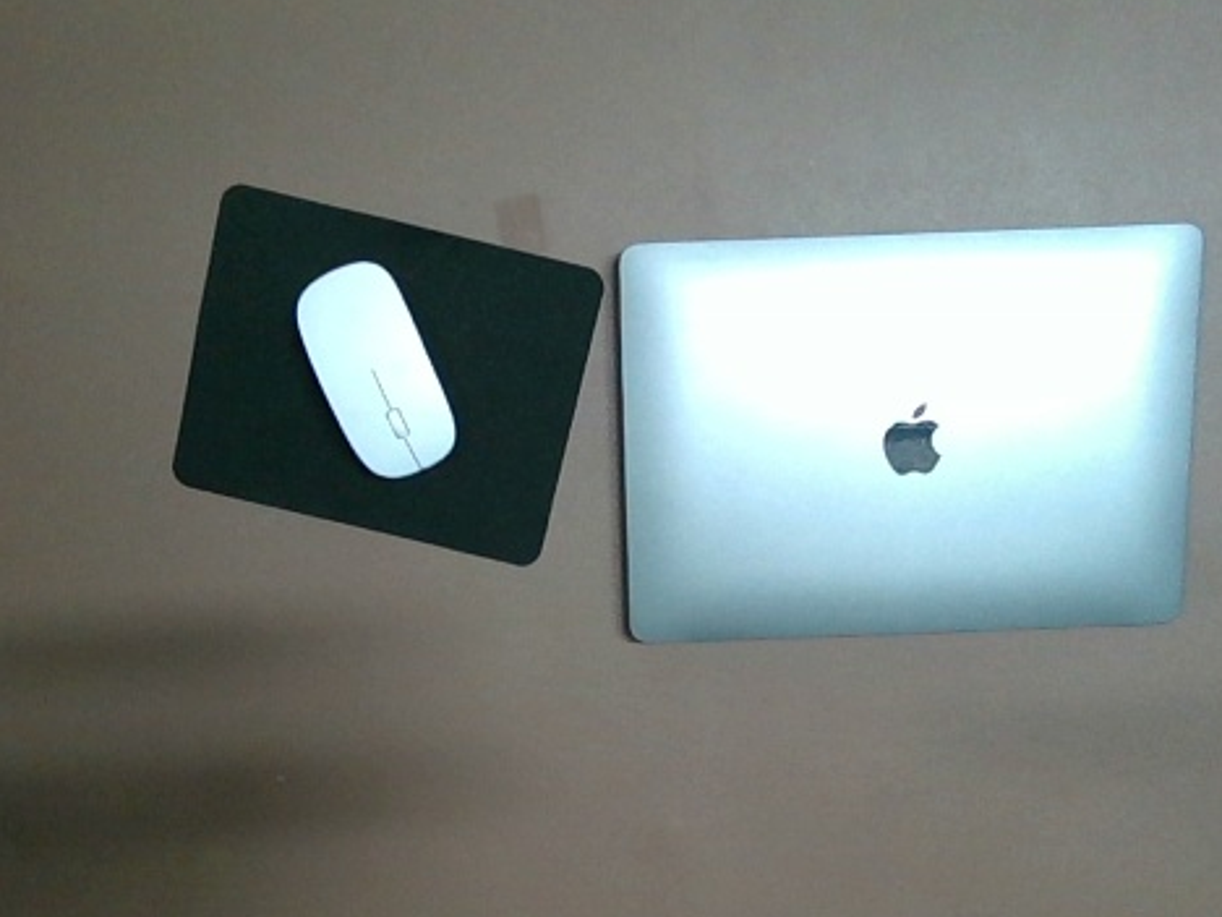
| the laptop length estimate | 12 inches |
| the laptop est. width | 8 inches |
